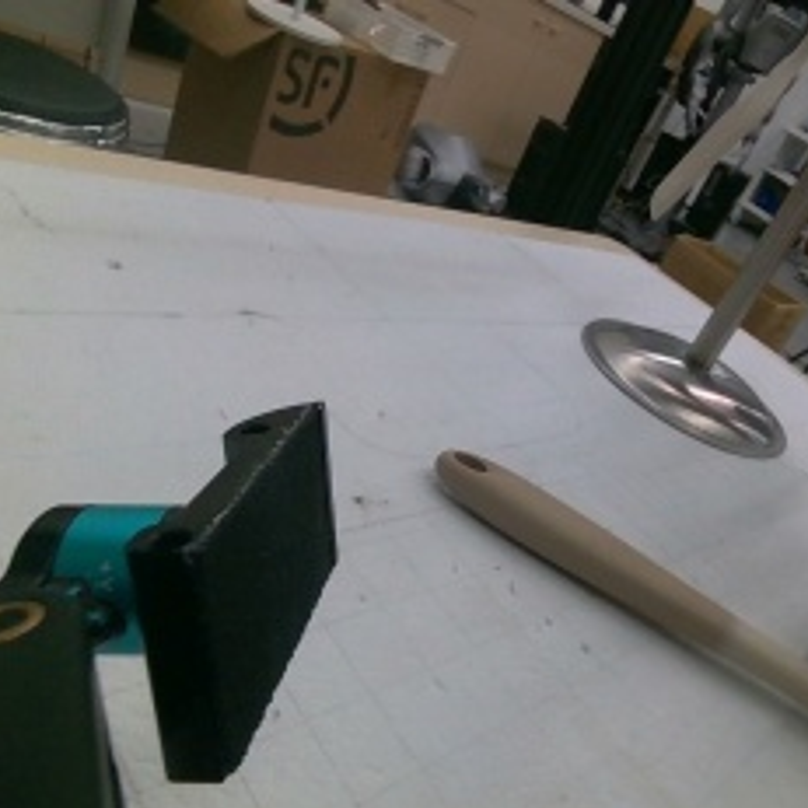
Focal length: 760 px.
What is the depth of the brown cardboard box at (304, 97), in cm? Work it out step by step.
True size ≈ 55.0 cm
Opposite edges: (182, 76), (409, 116)
Size in the image = √((409 − 182)² + (116 − 76)²) = 230 px
Depth = focal length × true size / size in the image = 760 × 55.0 / 230 = 181.7 cm
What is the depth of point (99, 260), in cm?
31.1
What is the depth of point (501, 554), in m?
0.27
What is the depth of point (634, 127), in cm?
150.8
